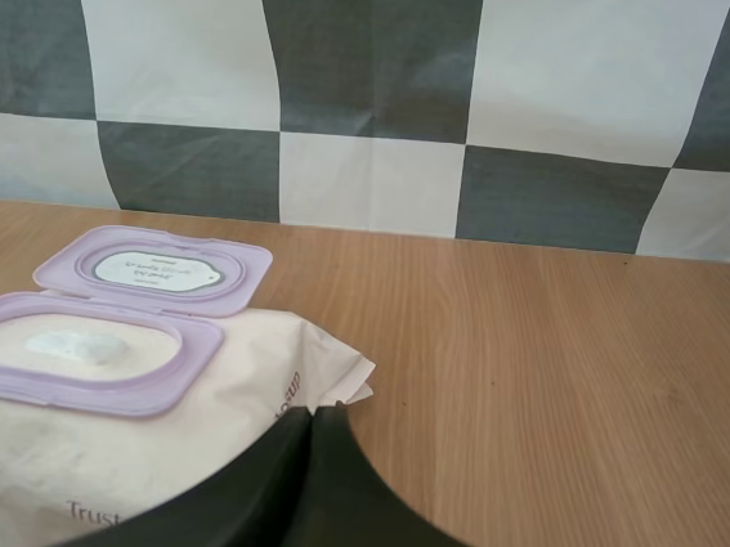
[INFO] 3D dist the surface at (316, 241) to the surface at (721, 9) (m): 0.32
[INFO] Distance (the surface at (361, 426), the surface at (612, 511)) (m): 0.13
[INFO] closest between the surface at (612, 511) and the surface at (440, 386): surface at (612, 511)
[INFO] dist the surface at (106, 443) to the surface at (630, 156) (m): 0.38
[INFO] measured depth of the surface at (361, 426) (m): 0.26
